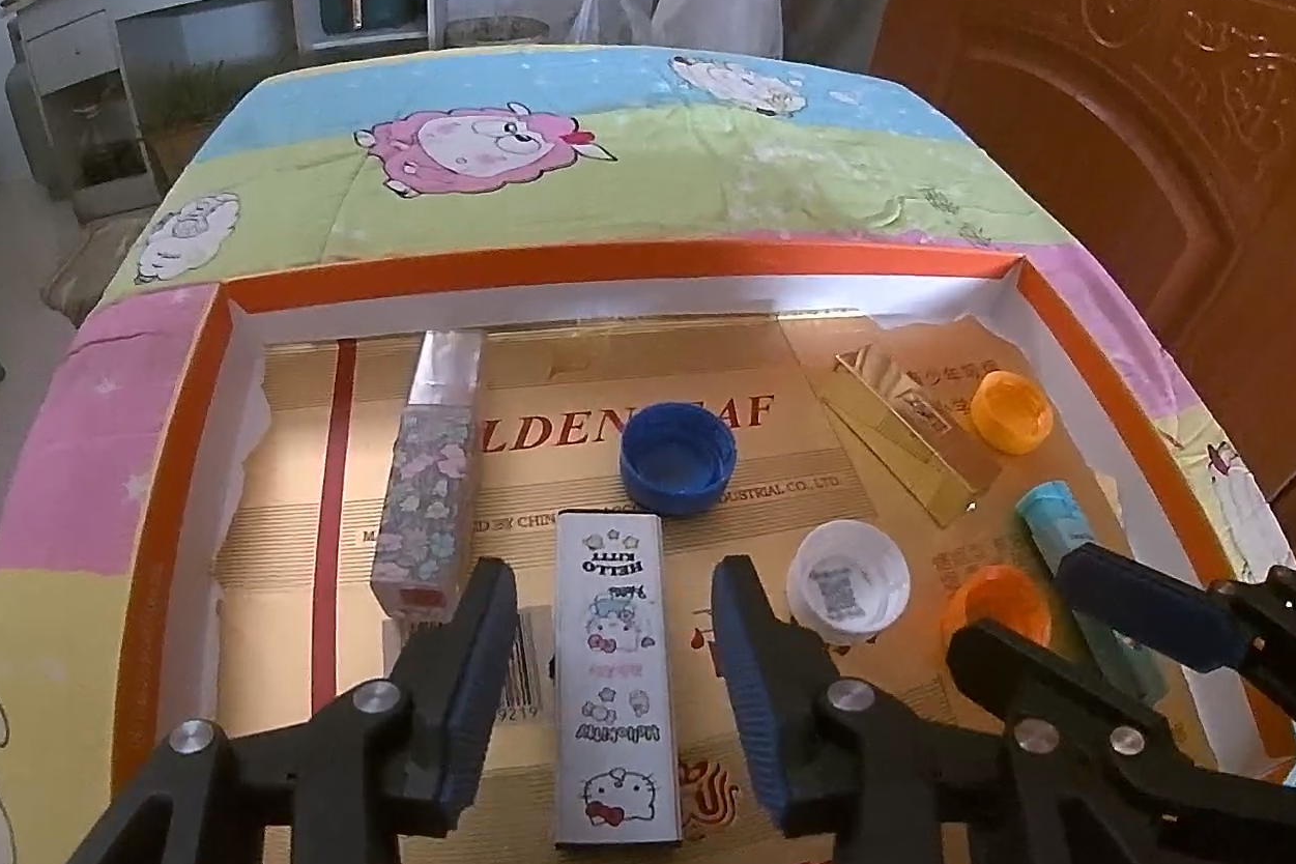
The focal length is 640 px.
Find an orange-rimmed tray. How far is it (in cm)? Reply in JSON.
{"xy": [605, 267], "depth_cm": 19.4}
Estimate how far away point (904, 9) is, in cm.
73.2
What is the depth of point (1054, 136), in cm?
54.2
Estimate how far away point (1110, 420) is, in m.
0.18
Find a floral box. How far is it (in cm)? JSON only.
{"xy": [424, 490], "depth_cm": 14.0}
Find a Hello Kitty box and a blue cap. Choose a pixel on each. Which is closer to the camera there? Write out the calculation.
Hello Kitty box: at (615, 671), depth ≈ 12.4 cm
Blue cap: at (678, 459), depth ≈ 16.9 cm
Depths: 12.4 < 16.9
Closer to the camera: Hello Kitty box
